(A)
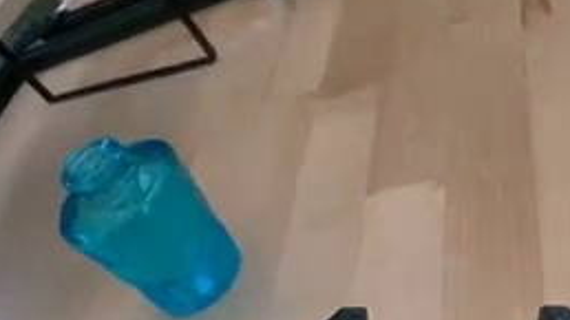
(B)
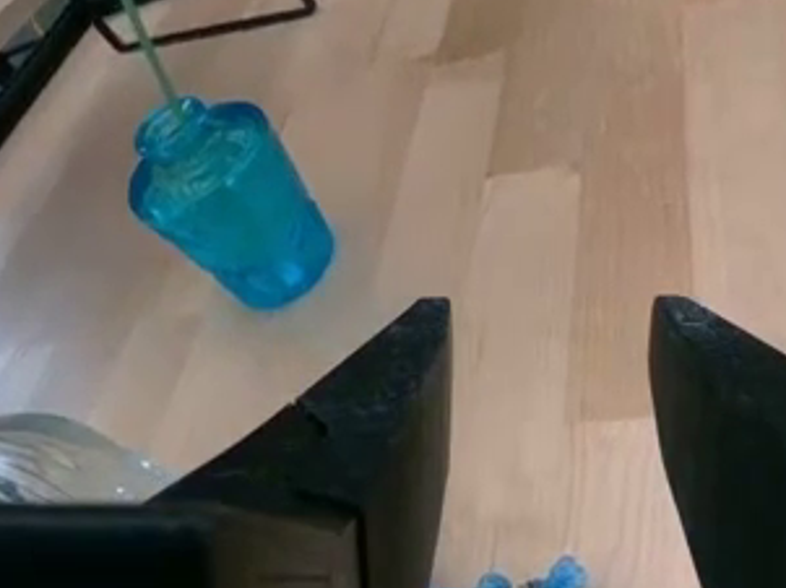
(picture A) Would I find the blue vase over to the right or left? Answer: left
